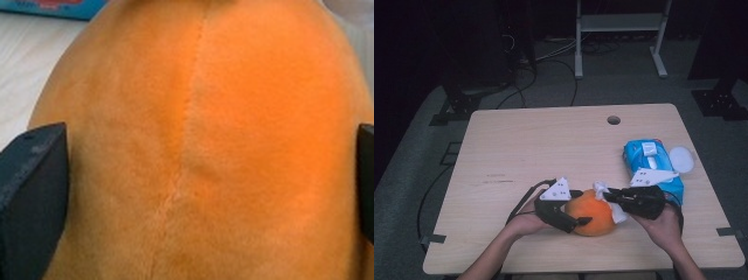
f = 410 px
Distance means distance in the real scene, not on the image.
Going straight from the point at (x=98, y=54) to the point at (x=161, y=69) covers 0.7 inches.
Between the point at (x=315, y=14) and the point at (x=153, y=235), the one that comes first in depth is the point at (x=153, y=235).
The distance of the point at (x=26, y=182) from the point at (x=46, y=103) is about 1.5 inches.
From the viewpoint of this photo, the point at (x=161, y=69) is 3.2 inches away.
A straight line from the point at (x=153, y=235) to the point at (x=6, y=229) would be 1.0 inches long.
In this image, the depth of the point at (x=6, y=229) is roughly 2.5 inches.
